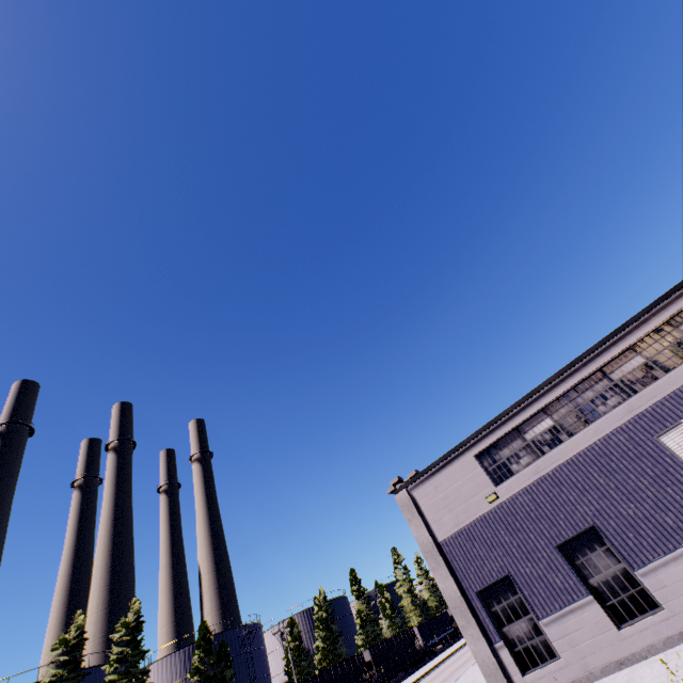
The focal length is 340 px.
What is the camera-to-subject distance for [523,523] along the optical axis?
508 inches

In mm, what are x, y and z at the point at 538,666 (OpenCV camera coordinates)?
(6567, 10839, 11391)

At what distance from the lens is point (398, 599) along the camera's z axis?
76.4m

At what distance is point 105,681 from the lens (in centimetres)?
3484

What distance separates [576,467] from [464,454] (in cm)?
410

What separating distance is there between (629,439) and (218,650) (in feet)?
172

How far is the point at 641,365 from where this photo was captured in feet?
41.4

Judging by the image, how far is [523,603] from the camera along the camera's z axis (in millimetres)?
12195

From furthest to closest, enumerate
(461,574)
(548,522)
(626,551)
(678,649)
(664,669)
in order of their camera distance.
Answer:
(461,574) → (548,522) → (626,551) → (678,649) → (664,669)

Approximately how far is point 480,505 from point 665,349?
8.96m

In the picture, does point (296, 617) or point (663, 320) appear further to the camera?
point (296, 617)

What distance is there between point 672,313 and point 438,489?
11.3 metres

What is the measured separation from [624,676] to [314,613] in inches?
2304

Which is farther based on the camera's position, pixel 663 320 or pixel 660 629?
pixel 663 320

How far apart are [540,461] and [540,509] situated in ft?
5.65

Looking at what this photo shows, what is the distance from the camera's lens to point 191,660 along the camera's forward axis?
44094mm

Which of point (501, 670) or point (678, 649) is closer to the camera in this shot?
point (678, 649)

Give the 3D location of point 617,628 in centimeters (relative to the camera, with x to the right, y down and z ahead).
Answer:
(855, 888, 1058)

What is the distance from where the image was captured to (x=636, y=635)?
10.2 metres

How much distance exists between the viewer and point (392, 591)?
76.9 meters

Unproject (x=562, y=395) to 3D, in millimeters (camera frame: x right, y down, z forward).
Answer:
(8936, 2175, 13781)

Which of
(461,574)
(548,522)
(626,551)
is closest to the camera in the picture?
(626,551)

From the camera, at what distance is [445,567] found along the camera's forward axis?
45.2ft
